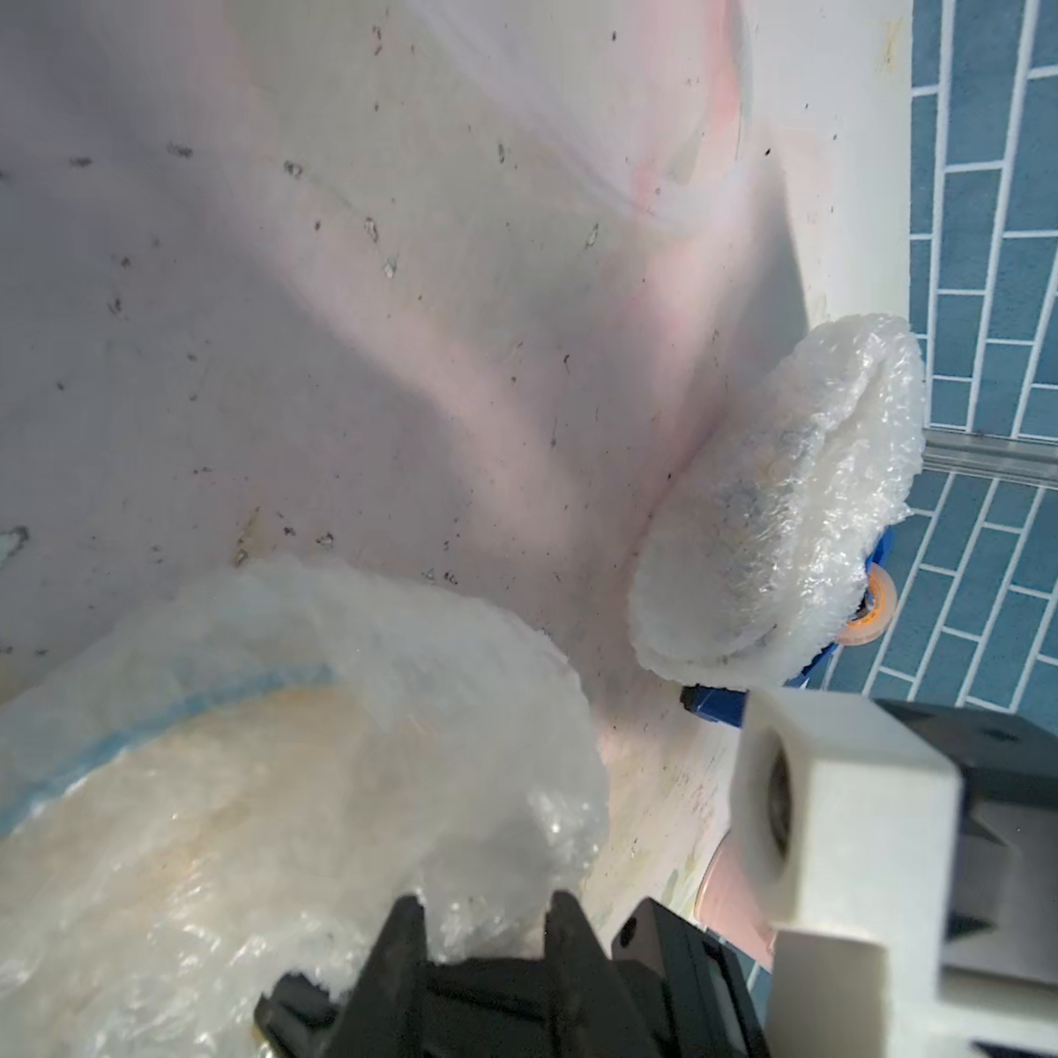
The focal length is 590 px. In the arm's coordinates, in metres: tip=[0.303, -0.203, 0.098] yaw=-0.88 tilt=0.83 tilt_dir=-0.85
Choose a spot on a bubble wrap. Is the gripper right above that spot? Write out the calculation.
Bubble wrap: pixel (783, 501)
Spot straight below the gripper: (238, 674)
Gap right in the image ~ 0.199 m
Gap up in the image ~ 0.002 m
Image right, in the arm's axes = (cos(yaw), sin(yaw)) = (cos(-0.88), sin(-0.88)) = (0.637, -0.771)
Image up, in the arm's axes = (-sin(yaw), cos(yaw)) = (0.771, 0.637)
Move = gap right * image right + gap up * image up = 0.199 * (0.637, -0.771) + 0.002 * (0.771, 0.637) = (0.128, -0.152) m
Goal = tip + move = (0.303, -0.203) + (0.128, -0.152) = (0.431, -0.355) m
Distance to move = sqrt(0.128**2 + (-0.152)**2) = 0.199 m
Lined up (within 0.02 m)? 0.199 >= 0.02, so no
